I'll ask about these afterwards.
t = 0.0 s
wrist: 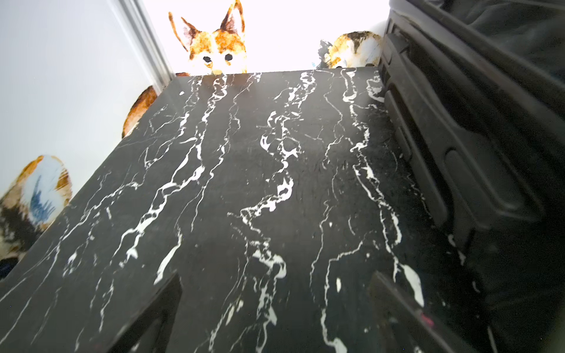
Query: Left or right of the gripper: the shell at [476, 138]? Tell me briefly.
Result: Easy: right.
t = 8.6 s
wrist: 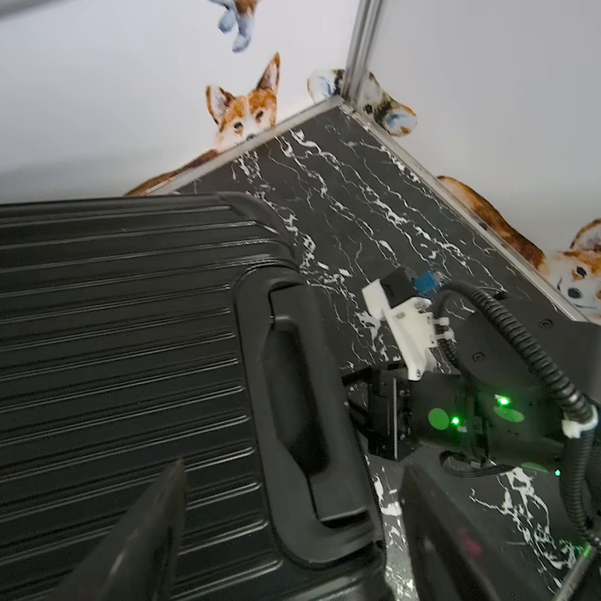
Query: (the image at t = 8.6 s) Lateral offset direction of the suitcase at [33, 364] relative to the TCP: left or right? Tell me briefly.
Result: Looks like left.
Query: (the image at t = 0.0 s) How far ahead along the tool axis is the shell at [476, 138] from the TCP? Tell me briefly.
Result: The shell at [476, 138]: 44 mm.
